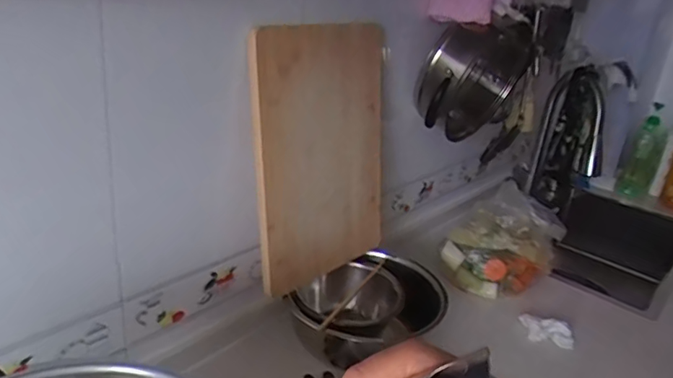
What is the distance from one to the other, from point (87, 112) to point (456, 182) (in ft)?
3.556

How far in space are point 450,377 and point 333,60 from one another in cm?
66.5

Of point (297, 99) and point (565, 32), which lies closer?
point (297, 99)

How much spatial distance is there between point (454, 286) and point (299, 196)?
1.542 feet

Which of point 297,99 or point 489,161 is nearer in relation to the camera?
point 297,99

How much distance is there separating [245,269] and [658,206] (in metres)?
1.970

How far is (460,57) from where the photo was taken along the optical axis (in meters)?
1.036

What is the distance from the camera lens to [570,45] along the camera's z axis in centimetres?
198.8

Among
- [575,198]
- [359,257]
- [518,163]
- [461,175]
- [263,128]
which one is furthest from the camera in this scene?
[575,198]

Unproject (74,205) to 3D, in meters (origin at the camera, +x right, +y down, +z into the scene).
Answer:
(-0.317, 0.020, 0.644)

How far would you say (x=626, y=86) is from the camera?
174.4 cm

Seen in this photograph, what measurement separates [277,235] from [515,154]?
1188 millimetres

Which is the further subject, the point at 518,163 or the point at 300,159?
the point at 518,163

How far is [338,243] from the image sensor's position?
0.942m

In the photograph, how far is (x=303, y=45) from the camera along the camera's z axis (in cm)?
77.4

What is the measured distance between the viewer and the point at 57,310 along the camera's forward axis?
0.655 metres

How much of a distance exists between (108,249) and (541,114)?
136.9cm

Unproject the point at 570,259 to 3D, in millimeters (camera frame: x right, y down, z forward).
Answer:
(795, 239, 1812)

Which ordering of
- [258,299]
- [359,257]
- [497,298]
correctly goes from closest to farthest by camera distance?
1. [258,299]
2. [359,257]
3. [497,298]

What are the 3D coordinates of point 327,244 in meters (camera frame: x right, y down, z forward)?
(-0.015, 0.096, 0.917)

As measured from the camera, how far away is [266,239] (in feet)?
2.624

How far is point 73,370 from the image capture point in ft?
1.516

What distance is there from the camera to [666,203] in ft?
6.985
